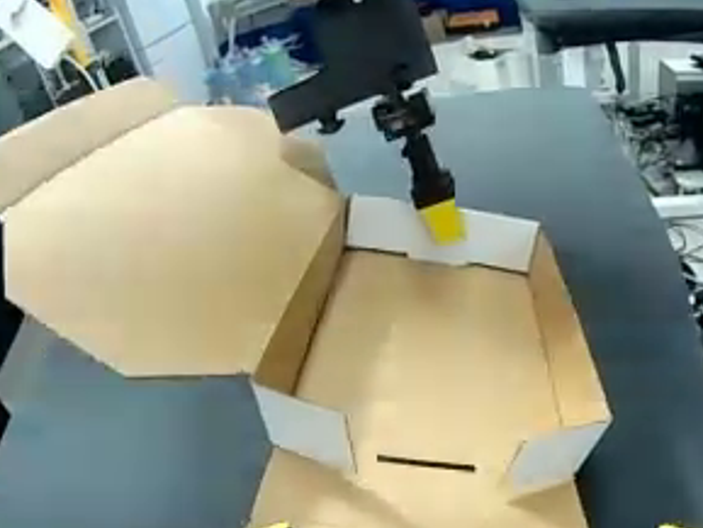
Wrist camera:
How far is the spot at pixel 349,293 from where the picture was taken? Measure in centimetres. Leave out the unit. 32.7
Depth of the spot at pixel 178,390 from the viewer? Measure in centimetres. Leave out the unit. 41.2
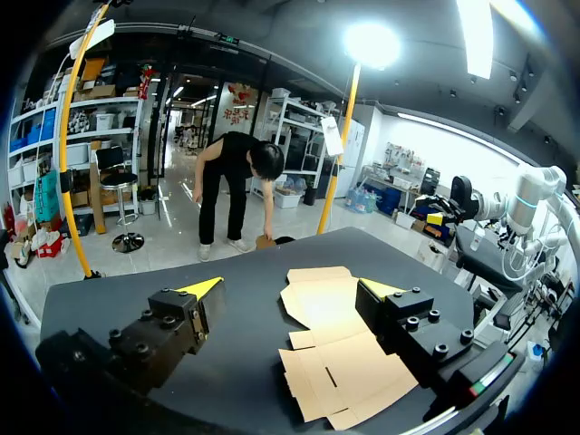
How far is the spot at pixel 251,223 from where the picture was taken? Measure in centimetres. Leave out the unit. 241.1
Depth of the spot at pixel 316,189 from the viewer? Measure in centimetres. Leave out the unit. 368.8
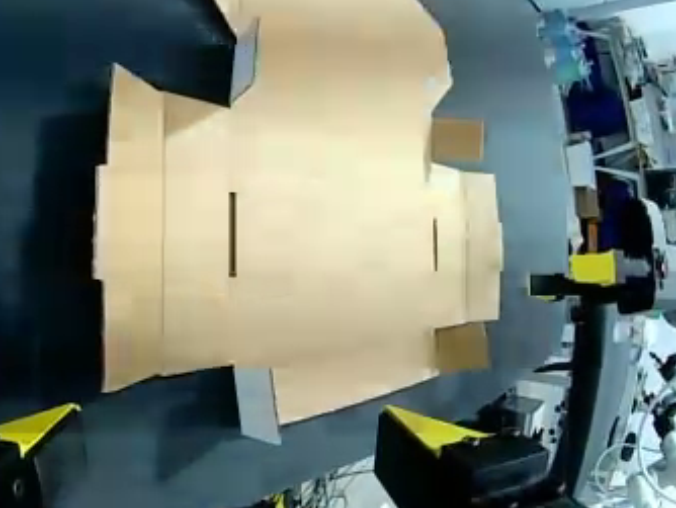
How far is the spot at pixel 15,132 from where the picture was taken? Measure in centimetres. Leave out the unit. 13.8
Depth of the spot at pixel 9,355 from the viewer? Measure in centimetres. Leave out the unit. 13.6
